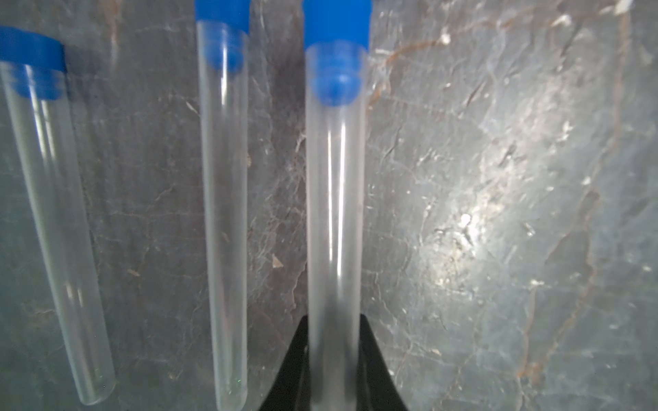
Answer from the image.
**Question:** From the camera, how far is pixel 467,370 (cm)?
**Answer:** Around 9.6 cm

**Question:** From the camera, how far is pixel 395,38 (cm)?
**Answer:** Around 7.4 cm

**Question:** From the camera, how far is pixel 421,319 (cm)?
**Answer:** Around 9.4 cm

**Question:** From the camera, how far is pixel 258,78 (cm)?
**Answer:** Around 8.2 cm

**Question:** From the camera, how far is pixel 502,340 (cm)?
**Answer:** Around 9.1 cm

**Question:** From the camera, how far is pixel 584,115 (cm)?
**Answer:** Around 7.2 cm

